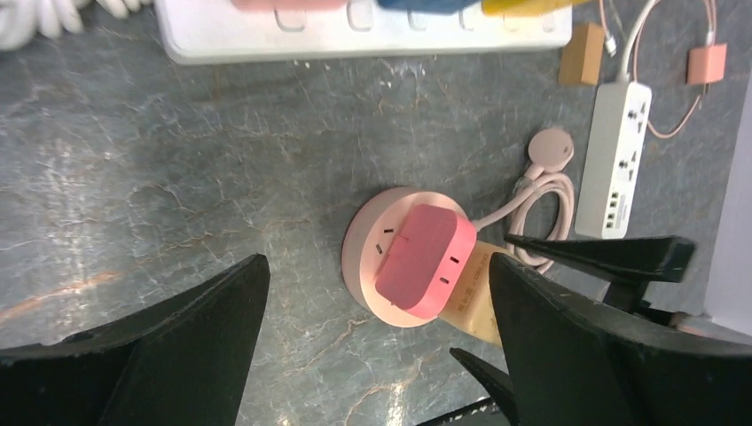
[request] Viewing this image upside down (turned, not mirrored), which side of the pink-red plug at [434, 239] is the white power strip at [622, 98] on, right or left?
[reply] left
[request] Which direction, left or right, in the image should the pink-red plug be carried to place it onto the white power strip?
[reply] right
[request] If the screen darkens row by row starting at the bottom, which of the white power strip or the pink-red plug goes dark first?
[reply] the pink-red plug
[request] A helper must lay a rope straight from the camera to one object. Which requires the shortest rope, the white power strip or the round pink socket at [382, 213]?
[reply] the round pink socket
